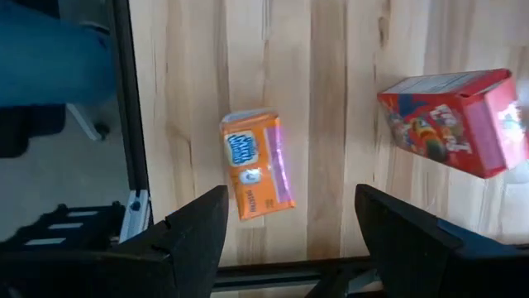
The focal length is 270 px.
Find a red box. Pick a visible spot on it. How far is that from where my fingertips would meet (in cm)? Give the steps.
Where the fingertips would meet: at (295, 195), depth ~ 10.9 cm
Red box: at (452, 114), depth ~ 20.6 cm
Forward = object depth - fingertip depth = 20.6 - 10.9 = 9.7 cm
Right of the fingertips ~ 13.1 cm
Down from the fingertips ~ -4.6 cm
Straight-line distance = sqrt(forward**2 + right**2 + down**2) = sqrt(9.7**2 + 13.1**2 + (-4.6)**2) = 16.9 cm
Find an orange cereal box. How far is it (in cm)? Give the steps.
Location: (250, 129)
Edges: (230, 168), (282, 157)
Apparent size = sqrt((282 - 230)**2 + (168 - 157)**2) = 53 px
Physical size ~ 3.6 cm
Depth = focal length * physical size / apparent size = 270 * 3.6 / 53 = 18.3 cm
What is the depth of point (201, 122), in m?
0.296
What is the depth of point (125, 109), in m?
0.285
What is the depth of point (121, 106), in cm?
28.5
